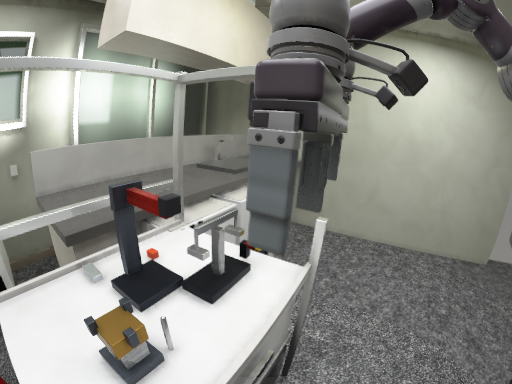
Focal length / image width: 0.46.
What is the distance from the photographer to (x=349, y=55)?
156mm

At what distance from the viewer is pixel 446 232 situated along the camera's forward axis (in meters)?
2.357

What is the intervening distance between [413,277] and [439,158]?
4.808ft

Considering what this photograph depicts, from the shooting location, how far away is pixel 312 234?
3.064 metres

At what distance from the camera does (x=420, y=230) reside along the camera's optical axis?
8.351ft

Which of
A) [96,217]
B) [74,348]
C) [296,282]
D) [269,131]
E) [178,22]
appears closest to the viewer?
[269,131]

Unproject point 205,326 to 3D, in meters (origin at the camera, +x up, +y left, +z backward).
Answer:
(-0.348, 0.131, -0.531)

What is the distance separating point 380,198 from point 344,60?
3025mm

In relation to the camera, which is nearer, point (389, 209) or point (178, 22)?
point (178, 22)

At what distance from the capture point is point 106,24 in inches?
40.43

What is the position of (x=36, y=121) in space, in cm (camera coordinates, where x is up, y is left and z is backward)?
(69.9, 217.8, -153.7)

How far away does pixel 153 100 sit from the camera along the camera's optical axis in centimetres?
271.4

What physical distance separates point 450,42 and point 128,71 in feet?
11.237

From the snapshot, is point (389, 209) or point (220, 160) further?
point (389, 209)

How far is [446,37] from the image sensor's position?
1.797m

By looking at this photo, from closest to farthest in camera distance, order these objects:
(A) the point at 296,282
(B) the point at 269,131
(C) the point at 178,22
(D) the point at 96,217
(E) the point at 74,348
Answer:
(B) the point at 269,131, (E) the point at 74,348, (A) the point at 296,282, (D) the point at 96,217, (C) the point at 178,22

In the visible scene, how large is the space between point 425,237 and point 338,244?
1239mm

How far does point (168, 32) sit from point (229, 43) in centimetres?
67.4

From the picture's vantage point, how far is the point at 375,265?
2318mm

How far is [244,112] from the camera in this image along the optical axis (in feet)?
11.326

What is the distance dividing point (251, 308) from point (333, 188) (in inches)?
105.43

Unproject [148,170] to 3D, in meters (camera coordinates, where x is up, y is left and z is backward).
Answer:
(0.182, 0.912, -1.852)

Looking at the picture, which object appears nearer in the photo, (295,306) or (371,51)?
(295,306)
